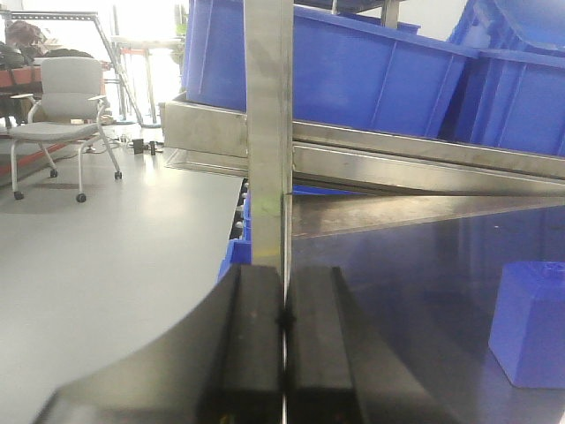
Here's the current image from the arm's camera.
the surface at x=533, y=321 or the surface at x=327, y=142 in front: The surface at x=533, y=321.
the surface at x=469, y=200 depth (from camera): 25.0 in.
lens-to-surface at x=414, y=396 distance: 2.7 in.
camera proximity the surface at x=262, y=291 vs the surface at x=266, y=177: The surface at x=262, y=291.
estimated depth of the surface at x=187, y=365: 2.8 in.
Distance (the surface at x=262, y=291, the surface at x=469, y=200): 23.8 in.
the surface at x=327, y=142 to the surface at x=533, y=321 straight line: 16.4 in.
